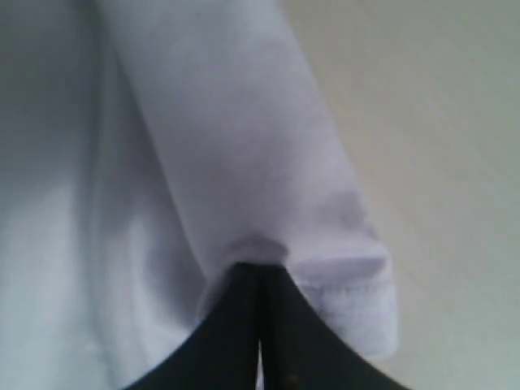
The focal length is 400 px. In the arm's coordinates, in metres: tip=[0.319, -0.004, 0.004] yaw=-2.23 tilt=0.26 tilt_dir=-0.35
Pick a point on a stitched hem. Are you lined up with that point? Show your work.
Stitched hem: at (357, 296)
Where the gripper would land: (261, 262)
Gap right in the picture: about 0.034 m
Gap up in the picture: about -0.011 m
Picture right, in the arm's axes = (cos(yaw), sin(yaw)) = (cos(-2.23), sin(-2.23)) = (-0.612, -0.790)
Picture up, in the arm's axes = (-sin(yaw), cos(yaw)) = (0.790, -0.612)
Move = gap right * picture right + gap up * picture up = 0.034 * (-0.612, -0.790) + (-0.011) * (0.790, -0.612) = (-0.029, -0.020) m
Goal = tip + move = (0.319, -0.004) + (-0.029, -0.020) = (0.290, -0.024) m
Length of the move = sqrt((-0.029)^2 + (-0.020)^2) = 0.035 m
Lined up (within 0.02 m)? 0.035 >= 0.02, so no
